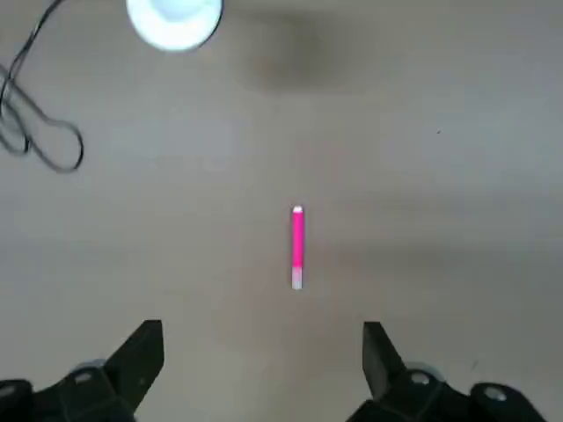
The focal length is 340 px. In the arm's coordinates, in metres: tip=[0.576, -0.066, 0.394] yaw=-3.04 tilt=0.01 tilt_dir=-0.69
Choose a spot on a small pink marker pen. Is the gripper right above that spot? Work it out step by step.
Small pink marker pen: pixel (297, 217)
Going straight down, the gripper lands at: (284, 218)
Offset right in the image ≈ 0.021 m
Offset up in the image ≈ 0.003 m
Image right, in the arm's axes = (cos(yaw), sin(yaw)) = (cos(-3.04), sin(-3.04)) = (-0.995, -0.101)
Image up, in the arm's axes = (-sin(yaw), cos(yaw)) = (0.101, -0.995)
Move = offset right × image right + offset up × image up = 0.021 × (-0.995, -0.101) + 0.003 × (0.101, -0.995) = (-0.021, -0.005) m
Target = tip + move = (0.576, -0.066) + (-0.021, -0.005) = (0.555, -0.071) m
Distance to move = √((-0.021)² + (-0.005)²) = 0.022 m
Lined up (within 0.02 m)? 0.022 ≥ 0.02, so no
